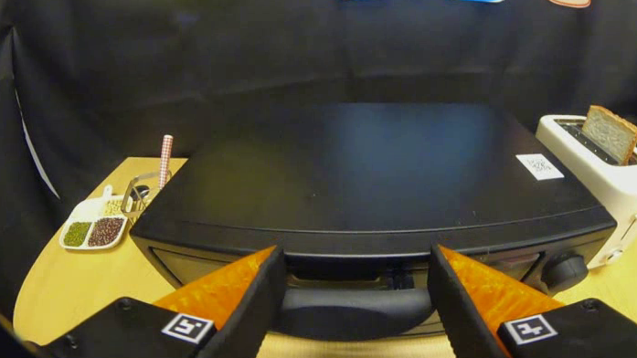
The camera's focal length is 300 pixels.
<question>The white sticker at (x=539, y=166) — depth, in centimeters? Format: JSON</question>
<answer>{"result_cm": 18.2}</answer>
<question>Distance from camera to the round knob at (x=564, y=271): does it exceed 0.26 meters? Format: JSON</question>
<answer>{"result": false}</answer>
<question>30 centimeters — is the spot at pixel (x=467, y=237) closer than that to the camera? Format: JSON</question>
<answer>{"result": true}</answer>
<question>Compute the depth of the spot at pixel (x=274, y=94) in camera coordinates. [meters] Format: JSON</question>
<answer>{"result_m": 0.518}</answer>
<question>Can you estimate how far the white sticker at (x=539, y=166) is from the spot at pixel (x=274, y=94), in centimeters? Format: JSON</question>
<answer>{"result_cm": 45.5}</answer>
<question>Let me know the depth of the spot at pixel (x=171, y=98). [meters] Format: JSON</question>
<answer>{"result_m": 0.517}</answer>
